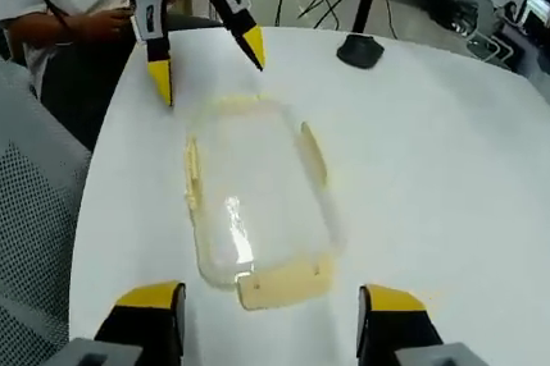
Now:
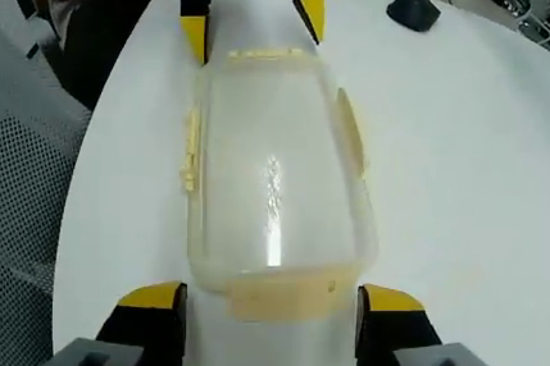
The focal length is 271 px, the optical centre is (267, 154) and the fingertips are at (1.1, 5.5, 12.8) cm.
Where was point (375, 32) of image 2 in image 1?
[327, 74]
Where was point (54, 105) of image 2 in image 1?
[56, 143]
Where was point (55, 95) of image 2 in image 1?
[57, 134]
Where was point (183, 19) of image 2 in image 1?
[150, 65]
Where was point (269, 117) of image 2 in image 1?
[247, 150]
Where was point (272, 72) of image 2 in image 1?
[244, 114]
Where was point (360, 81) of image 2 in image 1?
[320, 118]
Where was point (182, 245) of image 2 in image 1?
[192, 254]
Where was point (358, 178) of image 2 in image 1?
[323, 189]
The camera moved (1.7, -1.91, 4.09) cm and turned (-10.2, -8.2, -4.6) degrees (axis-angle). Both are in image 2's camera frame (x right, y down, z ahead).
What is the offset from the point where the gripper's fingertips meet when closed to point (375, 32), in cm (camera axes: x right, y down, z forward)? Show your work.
Same point in image 1: (327, 74)
Lens distortion: too large to triangulate
Depth by eye: about 26.7 cm
Right of the camera: about 12.1 cm
Down from the camera: about -13.8 cm
From the fingertips = (right, down, depth) - fingertips = (12.1, -13.8, 26.7) - (1.1, 5.5, 12.8) = (11.0, -19.3, 13.9) cm
Would the fingertips close on that exact spot? no
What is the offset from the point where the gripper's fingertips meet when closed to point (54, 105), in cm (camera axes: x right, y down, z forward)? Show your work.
Same point in image 1: (56, 143)
Lens distortion: too large to triangulate
Depth by eye: about 17.6 cm
Right of the camera: about -18.3 cm
Down from the camera: about -4.2 cm
From the fingertips = (right, down, depth) - fingertips = (-18.3, -4.2, 17.6) - (1.1, 5.5, 12.8) = (-19.4, -9.7, 4.8) cm
Would the fingertips close on that exact spot? no
